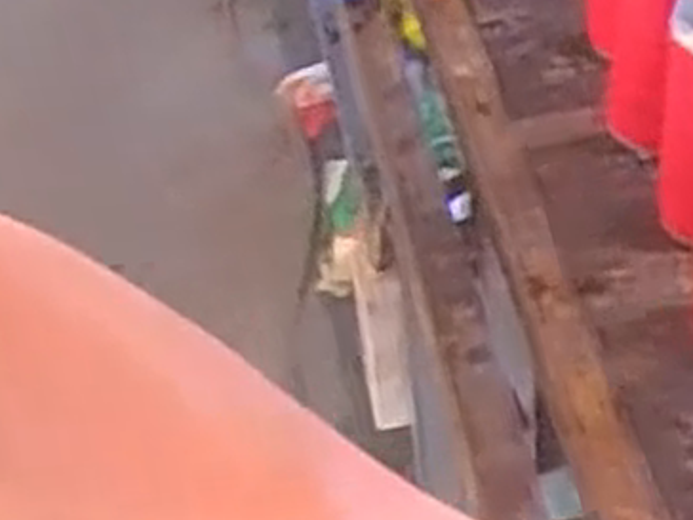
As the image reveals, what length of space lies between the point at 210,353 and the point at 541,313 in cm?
51.8

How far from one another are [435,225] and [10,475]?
617mm

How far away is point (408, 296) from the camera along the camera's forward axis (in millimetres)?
1081

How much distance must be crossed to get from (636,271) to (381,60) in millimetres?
293

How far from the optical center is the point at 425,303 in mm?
1034

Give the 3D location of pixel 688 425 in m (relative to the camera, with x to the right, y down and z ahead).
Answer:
(0.202, 0.098, 0.847)

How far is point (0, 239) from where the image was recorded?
435 mm

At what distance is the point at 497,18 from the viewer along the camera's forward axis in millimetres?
1162

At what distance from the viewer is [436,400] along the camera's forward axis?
3.514 ft

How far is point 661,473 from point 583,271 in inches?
7.03

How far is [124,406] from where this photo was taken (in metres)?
0.444

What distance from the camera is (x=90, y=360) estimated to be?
443 millimetres

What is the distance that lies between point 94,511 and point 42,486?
0.016 meters

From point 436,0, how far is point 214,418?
786 millimetres

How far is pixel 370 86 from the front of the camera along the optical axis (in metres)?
1.127

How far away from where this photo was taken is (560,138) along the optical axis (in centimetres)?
105.6

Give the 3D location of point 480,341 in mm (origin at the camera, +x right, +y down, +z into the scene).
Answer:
(85, 52, 923)

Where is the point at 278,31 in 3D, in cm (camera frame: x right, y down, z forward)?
(-11.1, -39.1, 256.5)
